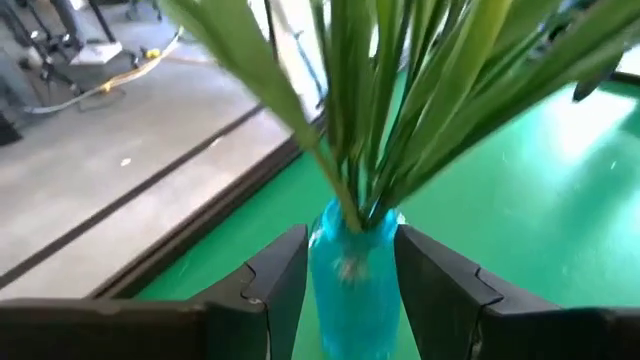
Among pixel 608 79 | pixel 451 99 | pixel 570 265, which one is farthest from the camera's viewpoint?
pixel 608 79

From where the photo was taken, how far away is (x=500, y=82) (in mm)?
90

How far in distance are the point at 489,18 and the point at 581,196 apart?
365 mm

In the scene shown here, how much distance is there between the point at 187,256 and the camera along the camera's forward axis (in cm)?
32.7

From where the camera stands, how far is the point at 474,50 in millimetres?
84

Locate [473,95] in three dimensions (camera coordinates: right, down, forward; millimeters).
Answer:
(43, -25, 93)

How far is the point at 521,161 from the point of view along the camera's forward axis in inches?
15.72

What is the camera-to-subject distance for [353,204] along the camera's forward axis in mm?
121

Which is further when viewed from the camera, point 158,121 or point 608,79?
point 158,121

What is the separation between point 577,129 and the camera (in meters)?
0.442

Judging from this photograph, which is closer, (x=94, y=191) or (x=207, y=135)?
(x=94, y=191)

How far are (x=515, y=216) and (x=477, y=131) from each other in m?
0.290

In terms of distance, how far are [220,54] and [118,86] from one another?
3508 millimetres

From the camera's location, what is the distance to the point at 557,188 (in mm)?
360

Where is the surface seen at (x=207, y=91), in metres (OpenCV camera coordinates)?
(-0.992, -0.789, 2.765)

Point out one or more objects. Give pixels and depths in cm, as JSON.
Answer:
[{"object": "blue vase", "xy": [352, 270], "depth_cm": 12.9}]

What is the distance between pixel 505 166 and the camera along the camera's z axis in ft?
1.290

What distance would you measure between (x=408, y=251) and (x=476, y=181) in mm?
329
